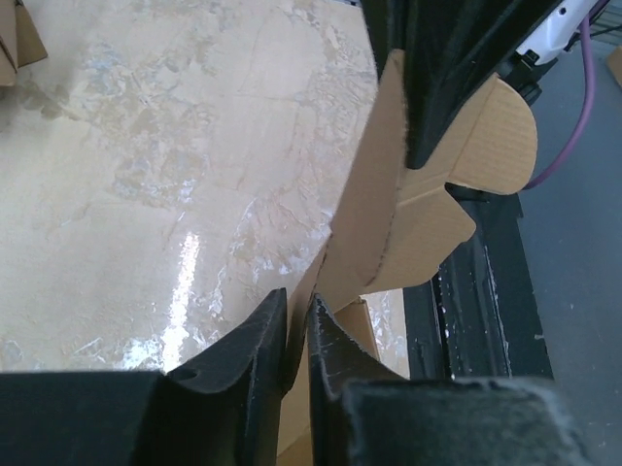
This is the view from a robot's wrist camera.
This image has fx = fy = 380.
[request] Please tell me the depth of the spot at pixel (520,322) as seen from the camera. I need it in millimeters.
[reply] About 393 millimeters
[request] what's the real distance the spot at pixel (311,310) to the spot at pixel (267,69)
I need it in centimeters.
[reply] About 43.5 centimeters
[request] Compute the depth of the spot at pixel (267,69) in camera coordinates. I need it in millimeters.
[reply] About 479 millimeters
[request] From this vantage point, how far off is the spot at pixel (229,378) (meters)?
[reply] About 0.069 meters
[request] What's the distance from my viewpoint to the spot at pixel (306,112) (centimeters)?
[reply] About 46.3 centimeters
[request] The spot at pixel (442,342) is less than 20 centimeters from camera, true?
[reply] No
